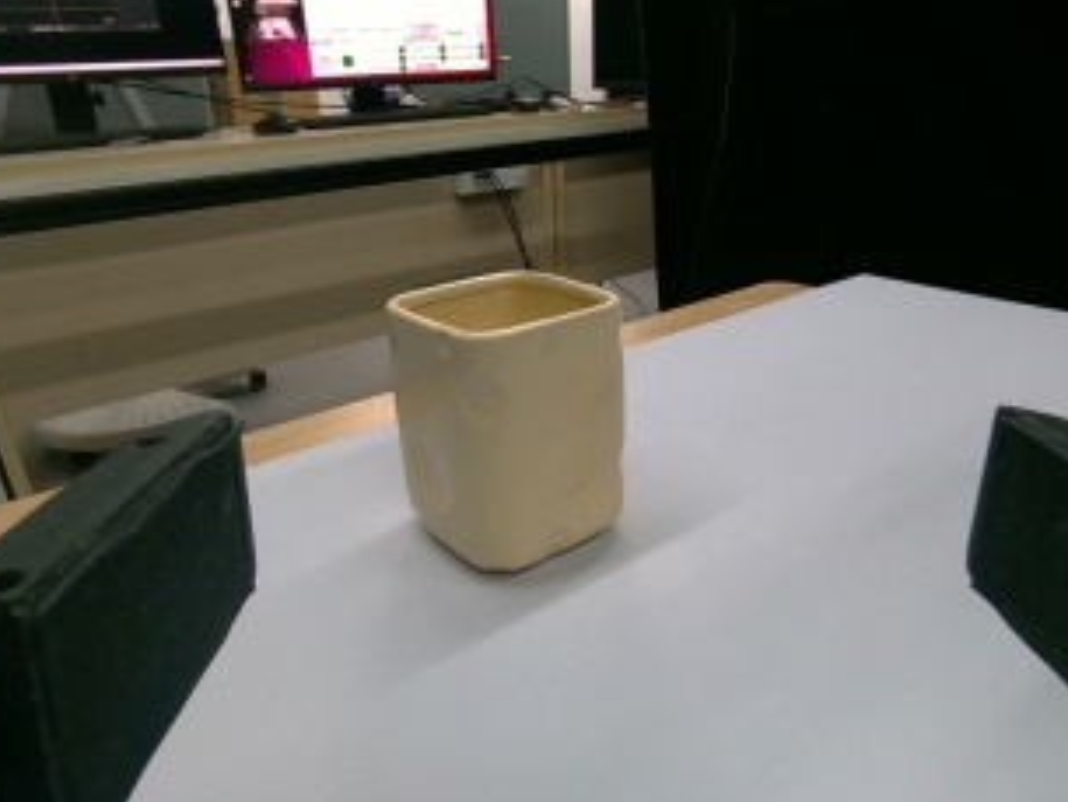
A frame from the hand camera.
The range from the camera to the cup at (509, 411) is 28 cm.
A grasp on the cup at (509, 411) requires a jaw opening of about 9 cm.
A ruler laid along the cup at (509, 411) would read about 14 cm.
